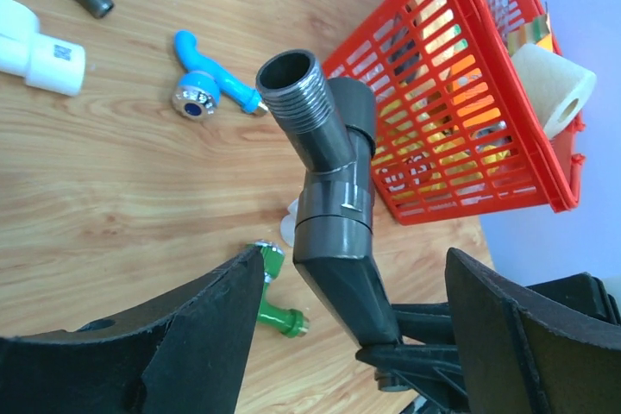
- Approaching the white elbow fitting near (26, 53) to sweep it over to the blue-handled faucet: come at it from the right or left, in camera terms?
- left
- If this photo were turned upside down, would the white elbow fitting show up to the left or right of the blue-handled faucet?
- right
